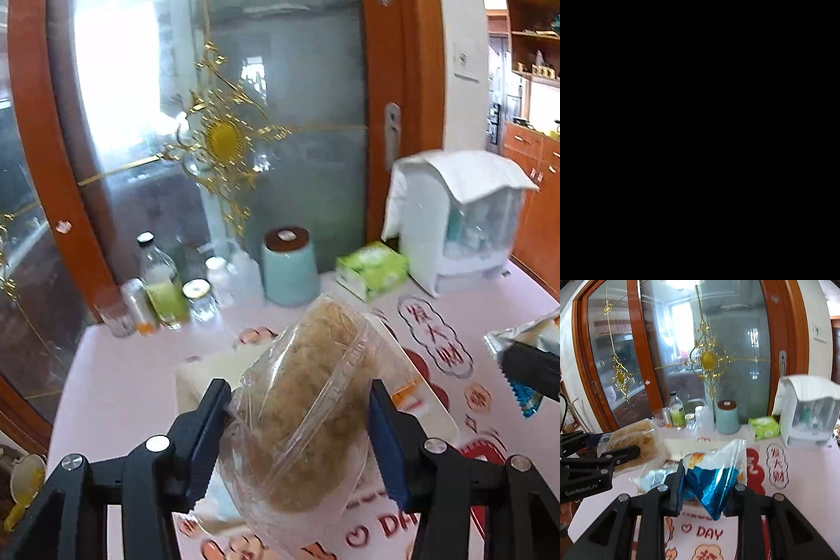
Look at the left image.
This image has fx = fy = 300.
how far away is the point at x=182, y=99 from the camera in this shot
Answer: 0.463 metres
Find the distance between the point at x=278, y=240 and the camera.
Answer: 0.577 metres
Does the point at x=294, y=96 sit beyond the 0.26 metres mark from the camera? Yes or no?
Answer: Yes
